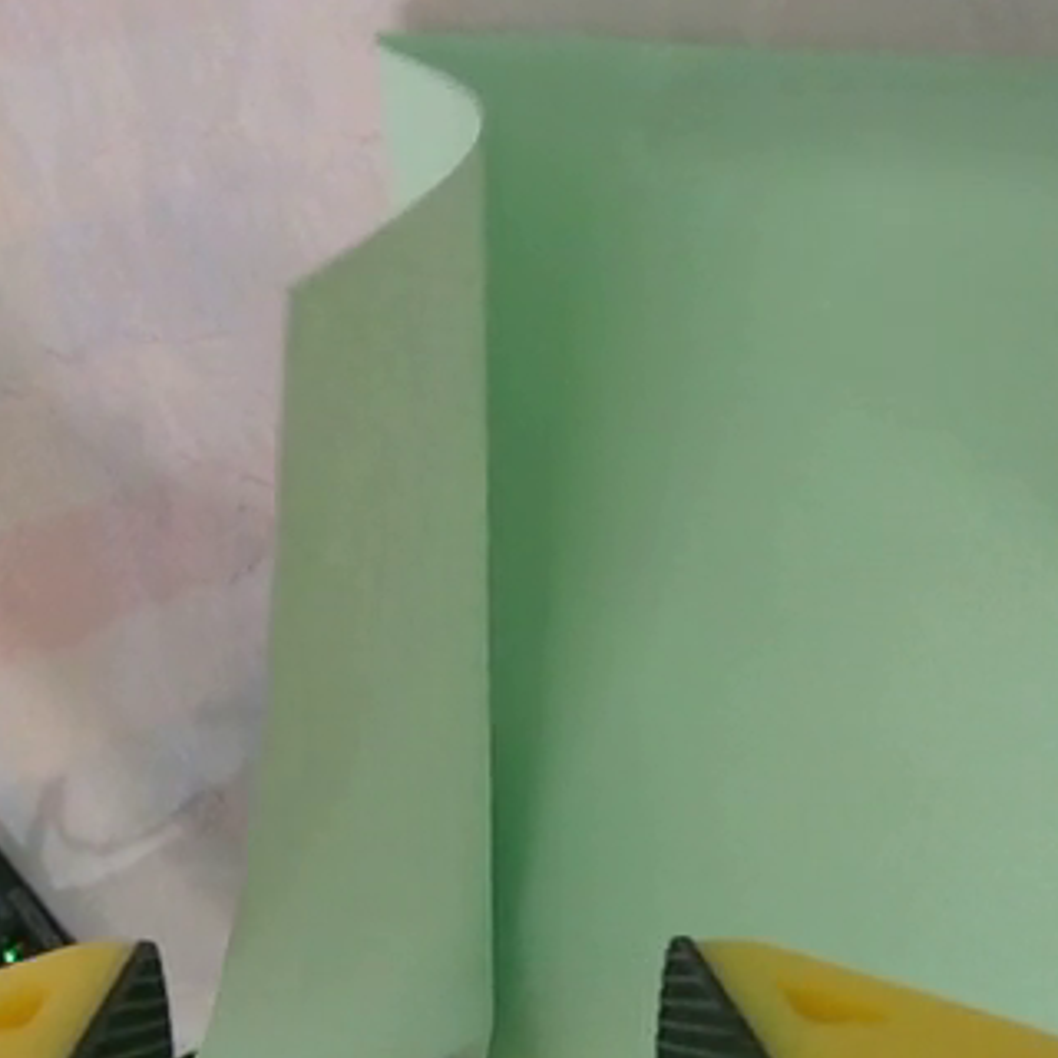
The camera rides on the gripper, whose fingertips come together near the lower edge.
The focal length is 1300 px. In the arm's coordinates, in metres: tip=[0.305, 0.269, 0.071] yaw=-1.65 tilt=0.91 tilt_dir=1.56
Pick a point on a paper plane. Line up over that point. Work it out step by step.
Paper plane: pixel (838, 514)
Spot straight below the gripper: (917, 675)
Offset right in the image ≈ -0.011 m
Offset up in the image ≈ 0.013 m
Image right, in the arm's axes = (cos(yaw), sin(yaw)) = (cos(-1.65), sin(-1.65)) = (-0.079, -0.997)
Image up, in the arm's axes = (-sin(yaw), cos(yaw)) = (0.997, -0.079)
Move = offset right * image right + offset up * image up = -0.011 * (-0.079, -0.997) + 0.013 * (0.997, -0.079) = (0.014, 0.010) m
Target = tip + move = (0.305, 0.269) + (0.014, 0.010) = (0.319, 0.279) m
Distance to move = sqrt(0.014^2 + 0.010^2) = 0.017 m
Already lined up (within 0.02 m)? 0.017 < 0.02, so yes
